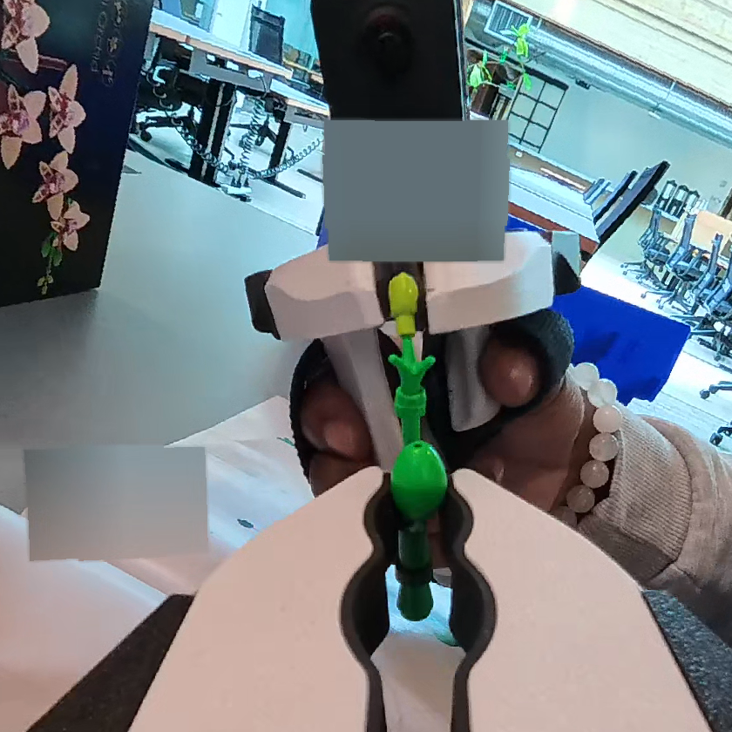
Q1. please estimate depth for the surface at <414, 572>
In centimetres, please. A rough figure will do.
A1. Roughly 12 cm from the viewpoint.

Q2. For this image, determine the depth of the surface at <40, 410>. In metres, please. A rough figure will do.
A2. Depth: 0.31 m.

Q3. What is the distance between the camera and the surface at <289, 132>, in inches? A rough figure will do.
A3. 202 in or so.

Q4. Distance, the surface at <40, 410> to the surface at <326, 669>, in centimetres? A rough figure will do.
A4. About 26 cm.

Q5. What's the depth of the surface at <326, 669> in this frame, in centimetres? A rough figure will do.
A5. Somewhere near 8 cm.

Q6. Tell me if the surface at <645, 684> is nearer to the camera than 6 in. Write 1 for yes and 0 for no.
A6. 1

